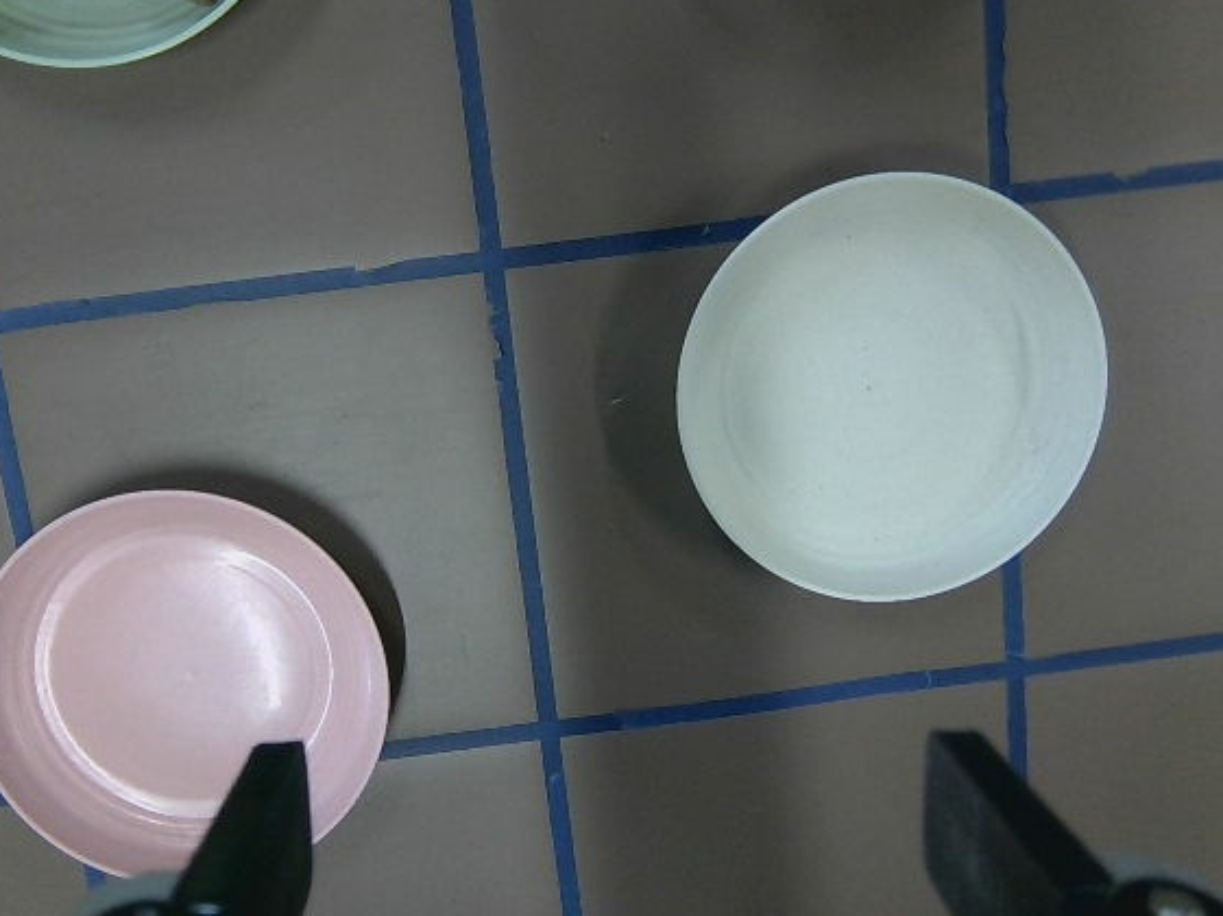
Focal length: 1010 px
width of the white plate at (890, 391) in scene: 200 millimeters
